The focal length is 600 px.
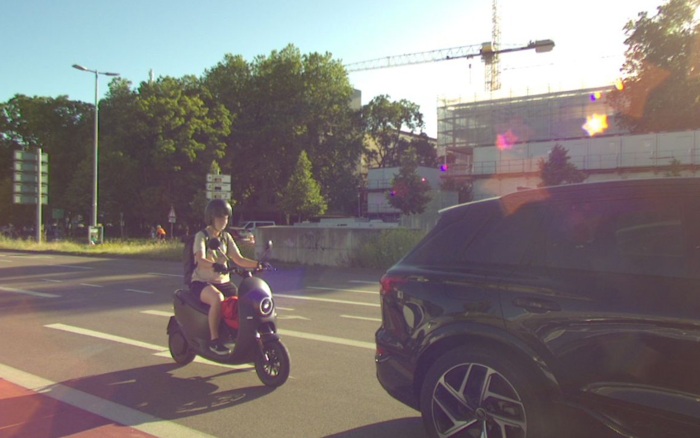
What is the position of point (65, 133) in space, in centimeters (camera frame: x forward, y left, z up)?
(7605, 3671, 1076)

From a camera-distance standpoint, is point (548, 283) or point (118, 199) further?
point (118, 199)

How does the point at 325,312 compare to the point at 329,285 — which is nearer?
the point at 325,312

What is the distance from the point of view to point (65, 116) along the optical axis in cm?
7409

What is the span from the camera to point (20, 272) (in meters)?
18.2

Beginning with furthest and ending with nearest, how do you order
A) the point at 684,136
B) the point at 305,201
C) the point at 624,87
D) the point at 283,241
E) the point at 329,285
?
the point at 624,87 → the point at 684,136 → the point at 305,201 → the point at 283,241 → the point at 329,285

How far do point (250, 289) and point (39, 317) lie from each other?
19.6ft

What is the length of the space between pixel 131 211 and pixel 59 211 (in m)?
9.70

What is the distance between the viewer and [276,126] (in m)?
73.4

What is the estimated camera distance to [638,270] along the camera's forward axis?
9.81 ft

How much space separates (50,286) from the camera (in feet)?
46.1

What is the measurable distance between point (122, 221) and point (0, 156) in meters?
25.2

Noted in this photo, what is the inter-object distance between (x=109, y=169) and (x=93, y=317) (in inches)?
2102

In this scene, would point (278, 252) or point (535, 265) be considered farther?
point (278, 252)

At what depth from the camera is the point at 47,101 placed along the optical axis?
241ft

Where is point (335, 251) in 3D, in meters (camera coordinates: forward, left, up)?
(16.81, 0.44, -0.87)

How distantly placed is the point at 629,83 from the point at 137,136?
49723mm

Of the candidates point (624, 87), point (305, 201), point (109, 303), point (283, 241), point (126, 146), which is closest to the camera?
point (109, 303)

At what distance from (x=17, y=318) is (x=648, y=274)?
933 cm

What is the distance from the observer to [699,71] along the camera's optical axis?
167 feet

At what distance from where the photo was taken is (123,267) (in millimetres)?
19593

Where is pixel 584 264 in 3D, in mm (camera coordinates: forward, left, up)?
(3054, -1169, -220)

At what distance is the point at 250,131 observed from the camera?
7731 centimetres
